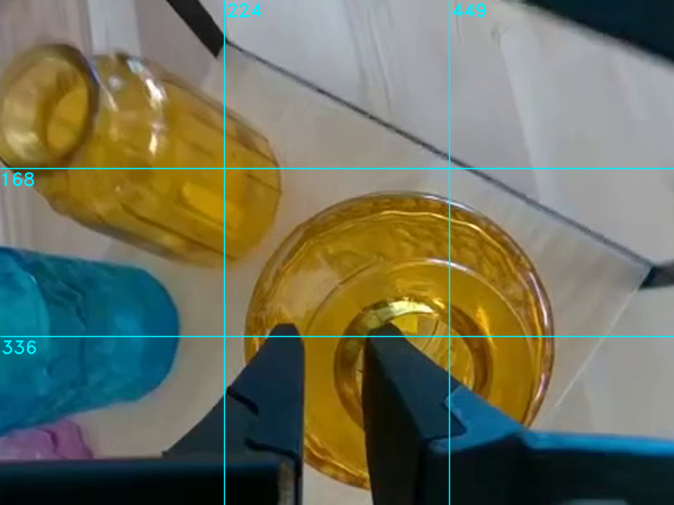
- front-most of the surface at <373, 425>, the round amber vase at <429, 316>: The surface at <373, 425>
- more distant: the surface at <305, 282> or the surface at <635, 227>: The surface at <635, 227>
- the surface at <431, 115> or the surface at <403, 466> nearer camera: The surface at <403, 466>
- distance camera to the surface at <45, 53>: 5.2in
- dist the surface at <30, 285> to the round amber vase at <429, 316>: 4.9in
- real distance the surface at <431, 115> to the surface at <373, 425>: 8.2in
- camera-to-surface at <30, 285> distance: 6.2in
